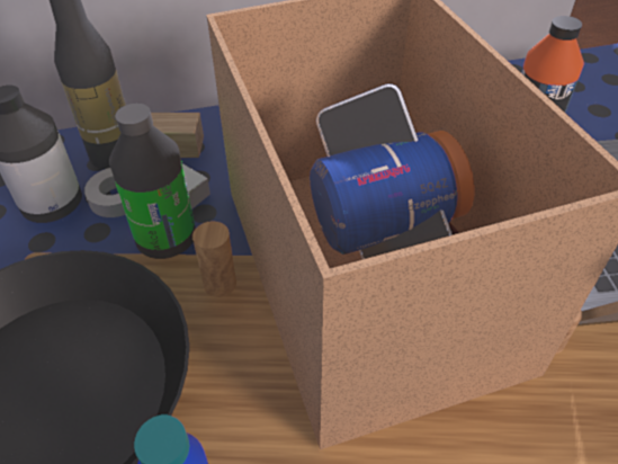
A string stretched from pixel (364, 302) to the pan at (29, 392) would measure 32.7 cm.
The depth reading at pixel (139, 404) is 48.5 cm.
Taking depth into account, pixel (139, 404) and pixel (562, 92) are 54.4 cm apart.
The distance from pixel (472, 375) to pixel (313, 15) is 33.6 cm.
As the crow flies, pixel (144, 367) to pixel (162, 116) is 31.7 cm.
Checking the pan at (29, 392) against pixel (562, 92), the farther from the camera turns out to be pixel (562, 92).
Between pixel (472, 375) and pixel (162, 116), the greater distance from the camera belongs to pixel (162, 116).
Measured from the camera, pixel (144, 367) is 50.7 cm away.
